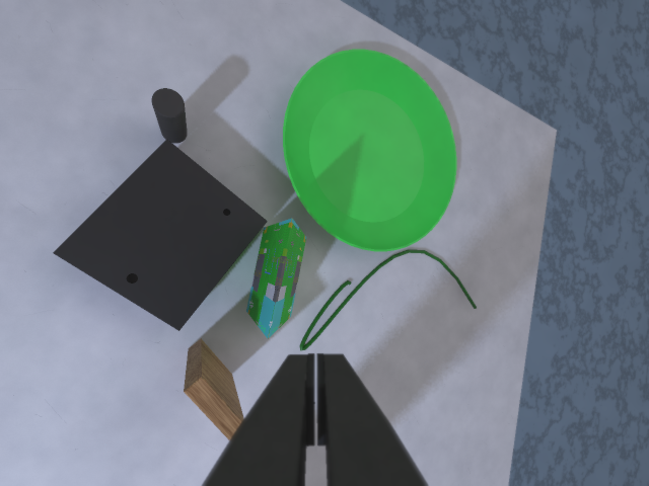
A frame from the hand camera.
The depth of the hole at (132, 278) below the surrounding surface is 10 mm.
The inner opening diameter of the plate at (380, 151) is 267 mm.
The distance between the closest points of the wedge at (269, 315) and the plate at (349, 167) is 21 mm.
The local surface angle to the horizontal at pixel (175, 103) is 0 deg.
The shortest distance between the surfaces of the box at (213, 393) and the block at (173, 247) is 30 mm.
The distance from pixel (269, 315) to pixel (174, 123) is 201 mm.
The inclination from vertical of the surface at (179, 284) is 90 deg.
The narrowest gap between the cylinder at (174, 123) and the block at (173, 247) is 12 mm.
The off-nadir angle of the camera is 23 deg.
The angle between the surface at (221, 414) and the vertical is 90 deg.
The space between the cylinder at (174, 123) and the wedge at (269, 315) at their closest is 132 mm.
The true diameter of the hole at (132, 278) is 9 mm.
